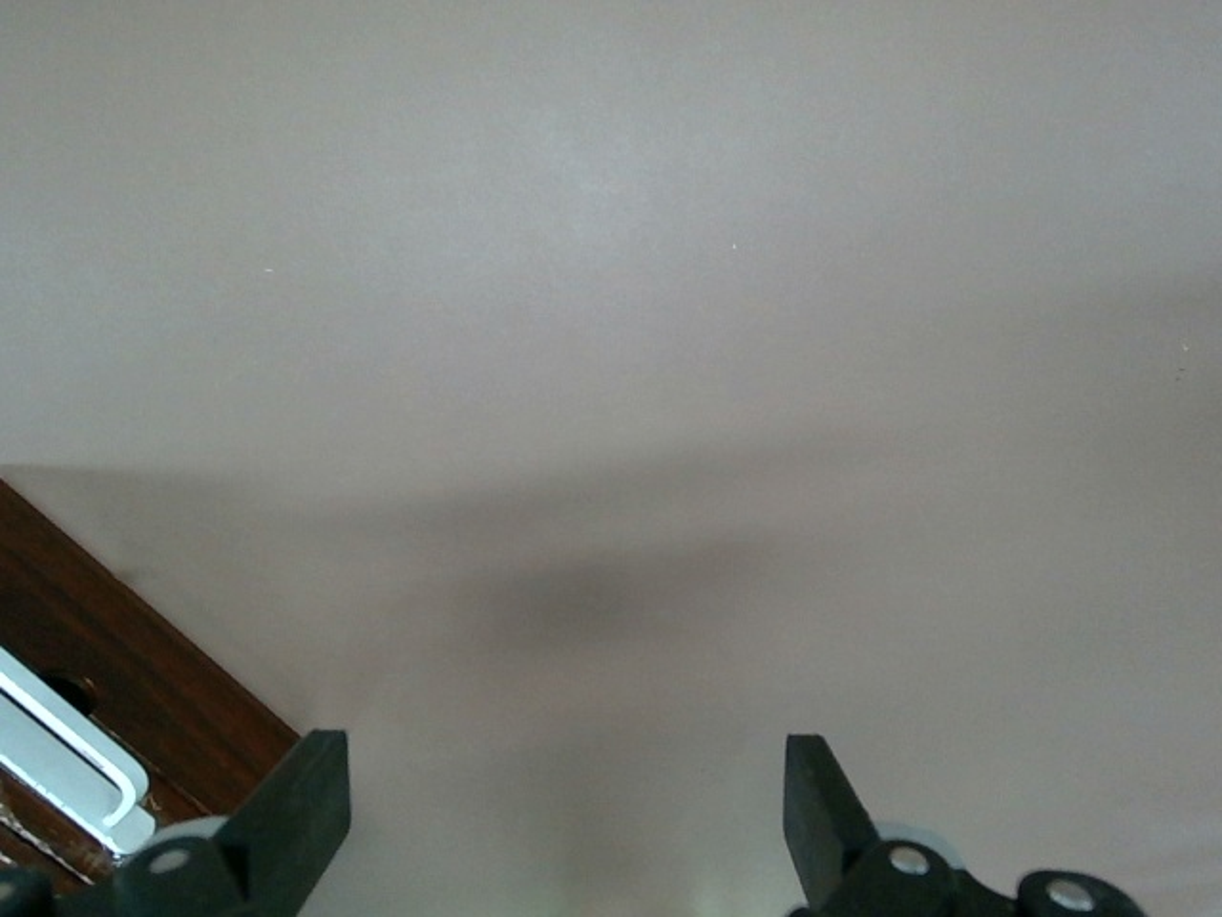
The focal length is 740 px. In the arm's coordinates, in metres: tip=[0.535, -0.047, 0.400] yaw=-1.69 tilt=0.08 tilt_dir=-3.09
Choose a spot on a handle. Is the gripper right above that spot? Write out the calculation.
Handle: at (67, 765)
Spot straight below the gripper: (589, 411)
Error right in the picture: about -0.298 m
Error up in the picture: about -0.169 m
Picture right, in the arm's axes = (cos(yaw), sin(yaw)) = (cos(-1.69), sin(-1.69)) = (-0.119, -0.993)
Picture up, in the arm's axes = (-sin(yaw), cos(yaw)) = (0.993, -0.119)
Move = error right * picture right + error up * picture up = -0.298 * (-0.119, -0.993) + (-0.169) * (0.993, -0.119) = (-0.132, 0.316) m
New position = tip + move = (0.535, -0.047) + (-0.132, 0.316) = (0.403, 0.269) m
Length of the move = sqrt((-0.132)^2 + 0.316^2) = 0.342 m
Lined up (within 0.02 m)? 0.342 >= 0.02, so no
